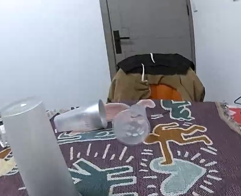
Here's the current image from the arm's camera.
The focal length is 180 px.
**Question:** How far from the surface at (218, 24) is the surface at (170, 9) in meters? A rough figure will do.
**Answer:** 0.6 m

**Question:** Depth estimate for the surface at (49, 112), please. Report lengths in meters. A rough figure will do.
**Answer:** 0.6 m

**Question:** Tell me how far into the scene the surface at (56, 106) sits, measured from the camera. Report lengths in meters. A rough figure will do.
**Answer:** 1.9 m

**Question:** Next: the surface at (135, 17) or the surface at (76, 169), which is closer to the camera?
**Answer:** the surface at (76, 169)

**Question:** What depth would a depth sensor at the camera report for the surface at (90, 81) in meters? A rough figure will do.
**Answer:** 1.9 m

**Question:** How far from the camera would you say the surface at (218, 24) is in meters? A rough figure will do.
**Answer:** 1.2 m

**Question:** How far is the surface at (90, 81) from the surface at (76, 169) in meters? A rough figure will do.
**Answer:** 1.6 m

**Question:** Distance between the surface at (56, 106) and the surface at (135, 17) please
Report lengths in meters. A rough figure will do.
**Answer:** 1.3 m

